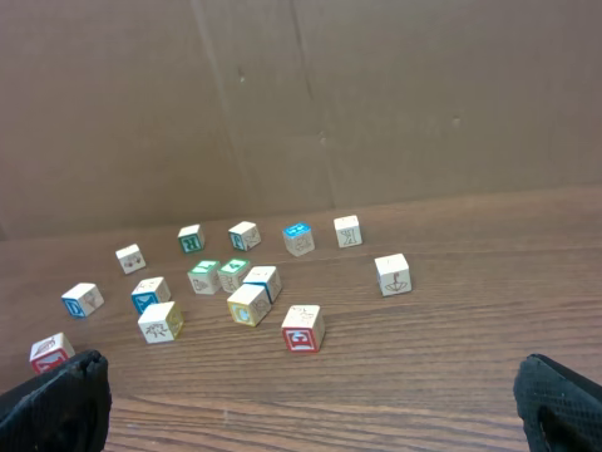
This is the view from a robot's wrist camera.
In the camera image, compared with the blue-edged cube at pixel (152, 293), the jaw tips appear lower.
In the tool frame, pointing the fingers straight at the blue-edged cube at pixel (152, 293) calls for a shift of 20.1cm left and 19.8cm down.
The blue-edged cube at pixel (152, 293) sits 43.0cm from the gripper's fingertips.
